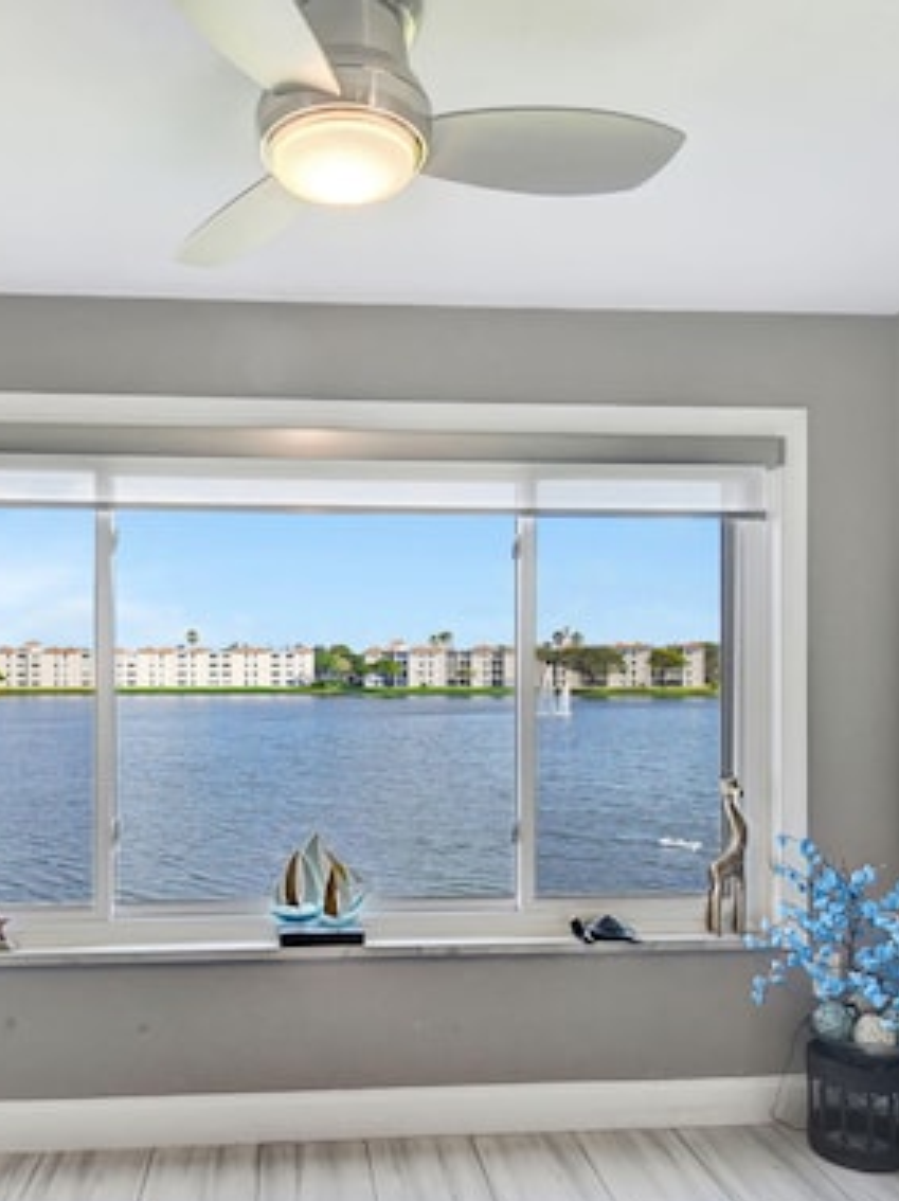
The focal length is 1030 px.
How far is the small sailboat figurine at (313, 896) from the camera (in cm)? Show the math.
Opposite edges: (318, 833), (318, 945)
Real span ~ 33.8 cm
Span in pixels = 945 - 833 = 112 px
Distance from the camera = focal length * real span / span in pixels = 1030 * 33.8 / 112 = 310.8 cm
